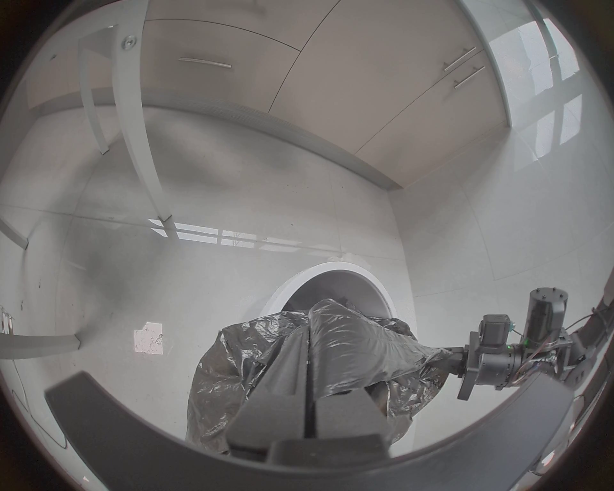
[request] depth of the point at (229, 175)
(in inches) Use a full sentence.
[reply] Measured from the camera, the point at (229, 175) is 17.2 in away.
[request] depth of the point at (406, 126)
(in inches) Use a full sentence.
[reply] Measured from the camera, the point at (406, 126) is 18.9 in away.
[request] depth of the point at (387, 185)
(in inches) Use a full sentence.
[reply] Measured from the camera, the point at (387, 185) is 35.8 in away.
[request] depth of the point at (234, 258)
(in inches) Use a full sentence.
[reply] Measured from the camera, the point at (234, 258) is 14.9 in away.
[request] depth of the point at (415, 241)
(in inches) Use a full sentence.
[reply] Measured from the camera, the point at (415, 241) is 30.0 in away.
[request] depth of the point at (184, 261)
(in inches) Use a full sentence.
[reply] Measured from the camera, the point at (184, 261) is 12.3 in away.
